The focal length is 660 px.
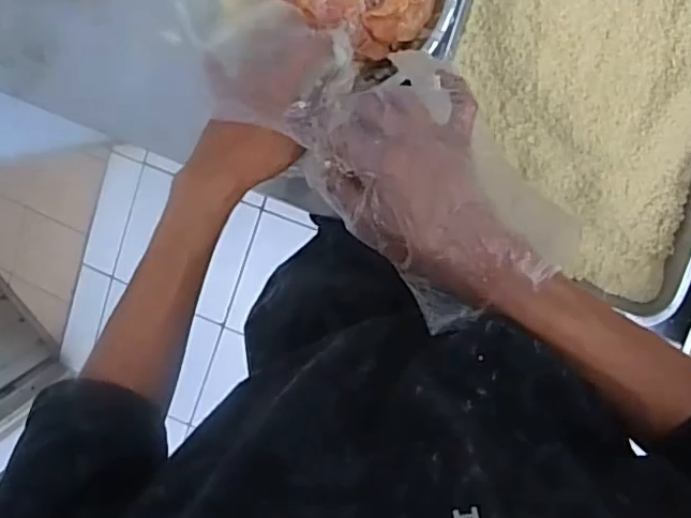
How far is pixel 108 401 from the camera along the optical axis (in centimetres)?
37.2

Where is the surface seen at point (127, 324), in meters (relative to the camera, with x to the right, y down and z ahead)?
(-0.135, 0.045, 0.399)

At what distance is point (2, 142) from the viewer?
927 mm

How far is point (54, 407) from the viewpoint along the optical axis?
14.19 inches

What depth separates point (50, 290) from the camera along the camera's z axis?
5.368ft

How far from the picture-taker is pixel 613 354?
36.2 centimetres

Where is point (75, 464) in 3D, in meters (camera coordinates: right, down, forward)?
(-0.146, 0.122, 0.337)

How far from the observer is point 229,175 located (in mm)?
410

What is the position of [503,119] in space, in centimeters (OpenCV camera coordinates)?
(14.2, -11.9, 56.3)

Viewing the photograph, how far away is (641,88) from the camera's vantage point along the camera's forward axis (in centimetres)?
53.1

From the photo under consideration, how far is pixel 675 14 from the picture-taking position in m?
0.507

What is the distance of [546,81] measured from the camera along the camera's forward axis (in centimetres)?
53.3
